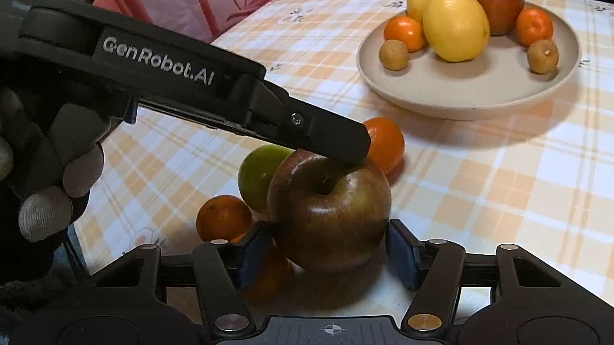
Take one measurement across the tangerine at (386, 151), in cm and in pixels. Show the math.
True size: about 3.5 cm
Opposite edges: (382, 117), (389, 173)
Size in pixels = sqrt((389 - 382)^2 + (173 - 117)^2) = 56 px
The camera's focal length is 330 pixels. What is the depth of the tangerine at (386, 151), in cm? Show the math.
Depth = focal length * true size / size in pixels = 330 * 3.5 / 56 = 20.6 cm
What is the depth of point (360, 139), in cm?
12.9
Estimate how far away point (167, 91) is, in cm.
8.0
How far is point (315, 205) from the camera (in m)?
0.123
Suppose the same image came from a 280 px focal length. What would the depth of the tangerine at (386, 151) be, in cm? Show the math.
Depth = focal length * true size / size in pixels = 280 * 3.5 / 56 = 17.5 cm
